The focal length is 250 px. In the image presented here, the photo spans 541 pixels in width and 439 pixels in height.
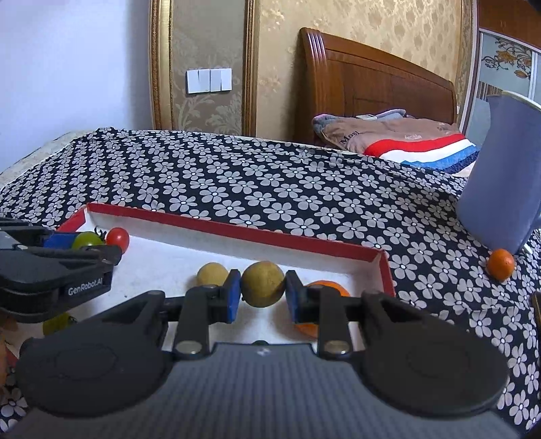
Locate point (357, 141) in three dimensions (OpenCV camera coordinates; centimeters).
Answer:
(35.0, -26.5, 85.4)

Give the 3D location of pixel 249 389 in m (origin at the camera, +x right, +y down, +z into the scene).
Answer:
(-0.003, 0.037, 0.043)

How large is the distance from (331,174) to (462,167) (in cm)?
125.6

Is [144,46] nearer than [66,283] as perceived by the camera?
No

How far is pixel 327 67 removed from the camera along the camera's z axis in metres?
0.97

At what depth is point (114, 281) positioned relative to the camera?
0.661 feet

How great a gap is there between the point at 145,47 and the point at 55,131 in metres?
0.47

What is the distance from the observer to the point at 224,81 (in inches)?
33.94

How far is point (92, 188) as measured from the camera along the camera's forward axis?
13.60 inches

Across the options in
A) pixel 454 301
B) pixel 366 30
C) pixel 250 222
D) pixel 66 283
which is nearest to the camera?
pixel 66 283

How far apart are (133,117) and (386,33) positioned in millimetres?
1483

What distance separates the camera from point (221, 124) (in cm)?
96.2

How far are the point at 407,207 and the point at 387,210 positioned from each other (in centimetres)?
4.3

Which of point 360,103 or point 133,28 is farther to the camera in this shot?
point 360,103

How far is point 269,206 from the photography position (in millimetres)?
321

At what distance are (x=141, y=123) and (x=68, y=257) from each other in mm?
939

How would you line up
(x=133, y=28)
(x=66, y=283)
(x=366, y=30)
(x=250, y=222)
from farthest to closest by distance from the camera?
(x=366, y=30) > (x=133, y=28) > (x=250, y=222) > (x=66, y=283)

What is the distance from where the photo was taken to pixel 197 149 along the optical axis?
47.4 centimetres

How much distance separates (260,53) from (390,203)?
88.4cm

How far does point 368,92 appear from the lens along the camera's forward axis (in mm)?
1134

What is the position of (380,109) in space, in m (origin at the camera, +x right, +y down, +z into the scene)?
(0.666, -0.583, 1.213)

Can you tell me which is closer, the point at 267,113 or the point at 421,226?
the point at 421,226

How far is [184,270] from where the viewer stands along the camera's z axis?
0.719 feet
